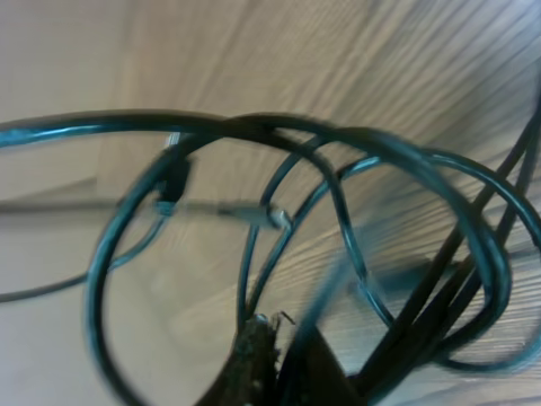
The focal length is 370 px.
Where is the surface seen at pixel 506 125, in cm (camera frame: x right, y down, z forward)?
(13.6, -4.5, 20.2)

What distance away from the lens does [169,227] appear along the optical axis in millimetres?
643

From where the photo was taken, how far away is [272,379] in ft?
0.22

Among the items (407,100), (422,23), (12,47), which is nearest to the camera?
(422,23)

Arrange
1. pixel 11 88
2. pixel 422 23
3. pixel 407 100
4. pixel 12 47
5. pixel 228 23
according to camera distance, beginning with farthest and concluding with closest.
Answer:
pixel 11 88 → pixel 12 47 → pixel 228 23 → pixel 407 100 → pixel 422 23

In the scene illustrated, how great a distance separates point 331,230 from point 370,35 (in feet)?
0.56

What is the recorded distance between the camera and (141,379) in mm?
844

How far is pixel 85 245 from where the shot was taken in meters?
0.87

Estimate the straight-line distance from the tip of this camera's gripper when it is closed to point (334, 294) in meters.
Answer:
0.29

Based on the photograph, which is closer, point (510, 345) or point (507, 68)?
point (507, 68)

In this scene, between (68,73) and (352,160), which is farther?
(68,73)

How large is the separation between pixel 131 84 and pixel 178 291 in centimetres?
39.3

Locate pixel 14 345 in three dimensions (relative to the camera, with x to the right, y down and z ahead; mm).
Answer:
(-501, 280, 743)

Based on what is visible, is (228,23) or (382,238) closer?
(382,238)

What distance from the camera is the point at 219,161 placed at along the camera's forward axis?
449mm

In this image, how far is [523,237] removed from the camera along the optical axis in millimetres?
216

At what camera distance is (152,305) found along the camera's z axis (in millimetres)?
899

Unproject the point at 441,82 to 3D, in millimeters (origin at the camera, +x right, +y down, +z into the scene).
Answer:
(107, -75, 222)

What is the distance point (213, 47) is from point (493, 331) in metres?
0.36

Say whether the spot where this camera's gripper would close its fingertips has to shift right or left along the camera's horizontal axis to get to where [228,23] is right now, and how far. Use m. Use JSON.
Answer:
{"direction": "left", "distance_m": 0.045}

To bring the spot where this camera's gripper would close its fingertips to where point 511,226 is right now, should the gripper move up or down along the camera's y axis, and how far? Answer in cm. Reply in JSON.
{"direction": "up", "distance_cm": 2.0}

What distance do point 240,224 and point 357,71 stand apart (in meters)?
0.26

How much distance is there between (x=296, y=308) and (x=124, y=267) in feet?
1.99

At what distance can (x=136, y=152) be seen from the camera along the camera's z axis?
2.076 ft

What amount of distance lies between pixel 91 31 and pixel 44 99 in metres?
0.14

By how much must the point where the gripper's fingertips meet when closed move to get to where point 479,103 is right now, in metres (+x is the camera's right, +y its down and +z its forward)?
(0.119, -0.094, 0.114)

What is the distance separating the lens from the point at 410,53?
229 mm
